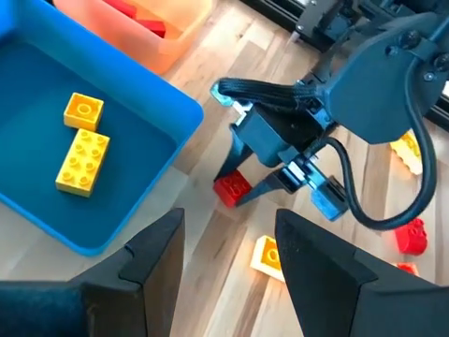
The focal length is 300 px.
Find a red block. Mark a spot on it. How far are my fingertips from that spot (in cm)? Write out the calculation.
Where the fingertips would meet: at (236, 224), depth ≈ 11.0 cm
Red block: at (231, 186), depth ≈ 34.3 cm
Ahead = object depth − fingertip depth = 34.3 − 11.0 = 23.3 cm
Right of the fingertips ≈ 1.6 cm
Down from the fingertips ≈ -0.2 cm
Distance = √(ahead² + right² + down²) = √(23.3² + 1.6² + (-0.2)²) = 23.4 cm
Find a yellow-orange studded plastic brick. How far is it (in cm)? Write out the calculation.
Location: (79, 169)
Opposite edges: (71, 193), (92, 132)
Size in the image = √((92 − 71)² + (193 − 132)²) = 65 px
True size ≈ 6.7 cm
Distance from the camera = focal length × true size ÷ size in the image = 300 × 6.7 ÷ 65 = 30.9 cm
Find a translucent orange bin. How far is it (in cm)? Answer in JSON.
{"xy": [154, 51], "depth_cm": 36.6}
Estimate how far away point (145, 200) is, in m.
0.324
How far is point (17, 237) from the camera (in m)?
0.271
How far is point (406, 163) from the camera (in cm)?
48.3
